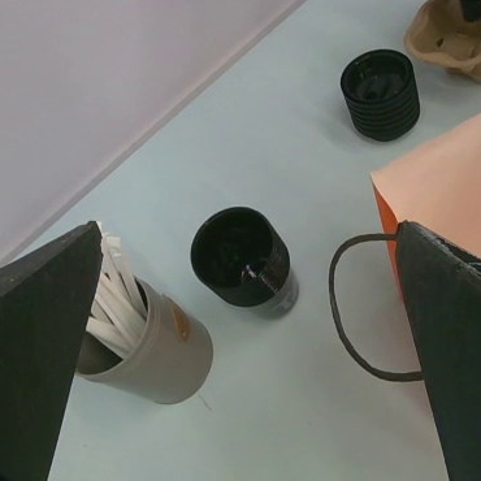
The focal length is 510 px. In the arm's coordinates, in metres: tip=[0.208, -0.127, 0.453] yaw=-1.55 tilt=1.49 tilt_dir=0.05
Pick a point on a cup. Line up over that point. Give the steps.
Cup: at (239, 256)
Spot straight below the gripper: (401, 430)
Offset right in the picture ≈ -0.139 m
Offset up in the picture ≈ 0.175 m
Picture right, in the arm's axes = (cos(yaw), sin(yaw)) = (cos(-1.55), sin(-1.55)) = (0.021, -1.000)
Picture up, in the arm's axes = (-sin(yaw), cos(yaw)) = (1.000, 0.021)
Move = offset right × picture right + offset up × picture up = -0.139 × (0.021, -1.000) + 0.175 × (1.000, 0.021) = (0.172, 0.143) m
New position = tip + move = (0.208, -0.127) + (0.172, 0.143) = (0.380, 0.016) m
Distance to move = √(0.172² + 0.143²) = 0.224 m
Lined up to begin with (within 0.02 m)? 0.224 ≥ 0.02, so no
